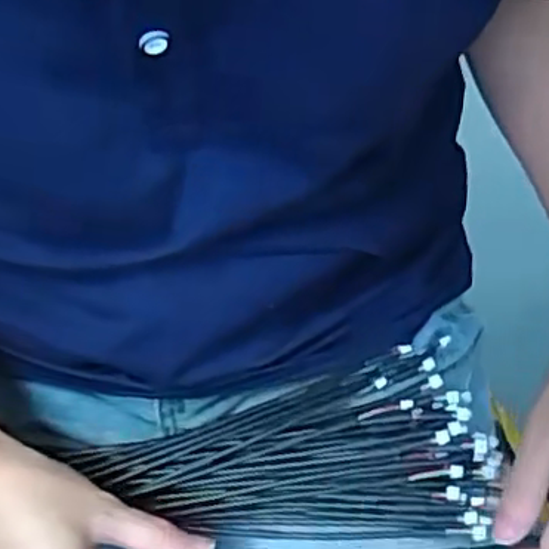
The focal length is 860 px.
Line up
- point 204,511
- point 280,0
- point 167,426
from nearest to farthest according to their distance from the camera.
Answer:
point 280,0
point 204,511
point 167,426

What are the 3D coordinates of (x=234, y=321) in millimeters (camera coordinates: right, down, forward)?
(-20, 23, 413)

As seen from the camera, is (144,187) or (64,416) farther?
(64,416)

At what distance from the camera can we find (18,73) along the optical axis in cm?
29.7

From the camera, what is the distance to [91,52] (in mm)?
300

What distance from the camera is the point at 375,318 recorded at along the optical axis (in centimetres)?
46.3

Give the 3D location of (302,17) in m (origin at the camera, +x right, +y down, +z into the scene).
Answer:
(0.010, -0.096, 0.321)

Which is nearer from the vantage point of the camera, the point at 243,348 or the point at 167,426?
the point at 243,348

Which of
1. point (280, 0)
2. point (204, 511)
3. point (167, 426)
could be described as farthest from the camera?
point (167, 426)

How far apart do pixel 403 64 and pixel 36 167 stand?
0.506ft

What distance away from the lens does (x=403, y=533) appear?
41.4 centimetres

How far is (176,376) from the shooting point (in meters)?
0.417

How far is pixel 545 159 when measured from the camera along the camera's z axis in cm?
41.7

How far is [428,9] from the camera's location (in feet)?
1.109

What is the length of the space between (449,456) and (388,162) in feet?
0.483

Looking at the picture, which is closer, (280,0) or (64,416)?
(280,0)

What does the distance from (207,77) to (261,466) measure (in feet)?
0.654

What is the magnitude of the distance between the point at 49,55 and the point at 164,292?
0.128 metres

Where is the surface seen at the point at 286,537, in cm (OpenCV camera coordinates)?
(0.6, 12.9, 41.8)

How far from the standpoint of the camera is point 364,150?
1.254 ft

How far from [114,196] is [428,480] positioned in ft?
0.678

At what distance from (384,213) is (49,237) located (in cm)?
16.5

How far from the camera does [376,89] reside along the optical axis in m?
0.361
